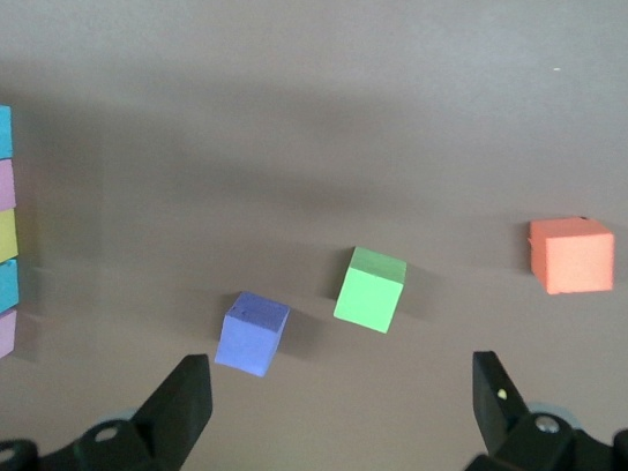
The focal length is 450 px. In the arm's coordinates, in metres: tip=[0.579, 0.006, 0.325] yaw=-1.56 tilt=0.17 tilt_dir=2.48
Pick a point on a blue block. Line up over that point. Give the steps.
Blue block: pixel (255, 321)
Going straight down, the gripper lands at: (391, 174)
Error right in the picture ≈ -0.145 m
Error up in the picture ≈ -0.152 m
Picture right, in the arm's axes = (cos(yaw), sin(yaw)) = (cos(-1.56), sin(-1.56)) = (0.011, -1.000)
Picture up, in the arm's axes = (-sin(yaw), cos(yaw)) = (1.000, 0.011)
Move = error right * picture right + error up * picture up = -0.145 * (0.011, -1.000) + (-0.152) * (1.000, 0.011) = (-0.154, 0.143) m
New position = tip + move = (0.579, 0.006) + (-0.154, 0.143) = (0.425, 0.149) m
Length of the move = sqrt((-0.154)^2 + 0.143^2) = 0.210 m
Lined up to begin with (within 0.02 m)? 0.210 >= 0.02, so no
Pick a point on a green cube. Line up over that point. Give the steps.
Green cube: pixel (375, 275)
Going straight down, the gripper lands at: (391, 174)
Error right in the picture ≈ -0.013 m
Error up in the picture ≈ -0.092 m
Picture right, in the arm's axes = (cos(yaw), sin(yaw)) = (cos(-1.56), sin(-1.56)) = (0.011, -1.000)
Picture up, in the arm's axes = (-sin(yaw), cos(yaw)) = (1.000, 0.011)
Move = error right * picture right + error up * picture up = -0.013 * (0.011, -1.000) + (-0.092) * (1.000, 0.011) = (-0.092, 0.012) m
New position = tip + move = (0.579, 0.006) + (-0.092, 0.012) = (0.487, 0.018) m
Length of the move = sqrt((-0.092)^2 + 0.012^2) = 0.093 m
Lined up to begin with (within 0.02 m)? 0.093 >= 0.02, so no
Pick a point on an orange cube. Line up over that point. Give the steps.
Orange cube: pixel (573, 248)
Going straight down, the gripper lands at: (391, 174)
Error right in the picture ≈ 0.176 m
Error up in the picture ≈ -0.059 m
Picture right, in the arm's axes = (cos(yaw), sin(yaw)) = (cos(-1.56), sin(-1.56)) = (0.011, -1.000)
Picture up, in the arm's axes = (-sin(yaw), cos(yaw)) = (1.000, 0.011)
Move = error right * picture right + error up * picture up = 0.176 * (0.011, -1.000) + (-0.059) * (1.000, 0.011) = (-0.057, -0.177) m
New position = tip + move = (0.579, 0.006) + (-0.057, -0.177) = (0.522, -0.171) m
Length of the move = sqrt((-0.057)^2 + (-0.177)^2) = 0.186 m
Lined up to begin with (within 0.02 m)? 0.186 >= 0.02, so no
